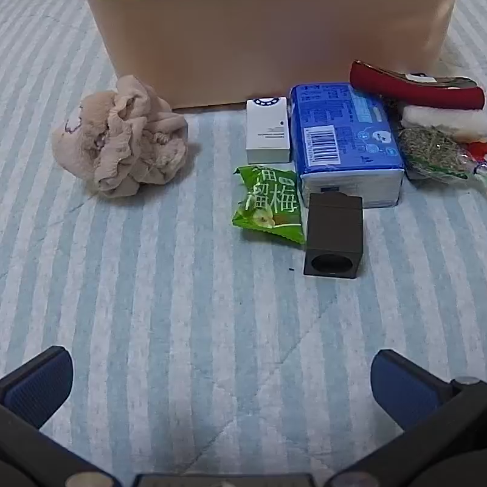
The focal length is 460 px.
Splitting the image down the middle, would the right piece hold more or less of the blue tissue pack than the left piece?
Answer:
more
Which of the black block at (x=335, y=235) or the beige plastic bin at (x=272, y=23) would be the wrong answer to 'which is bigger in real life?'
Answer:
the black block
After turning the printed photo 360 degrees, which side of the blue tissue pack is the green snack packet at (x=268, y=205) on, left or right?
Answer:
left
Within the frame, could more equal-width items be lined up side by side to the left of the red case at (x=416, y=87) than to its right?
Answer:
yes
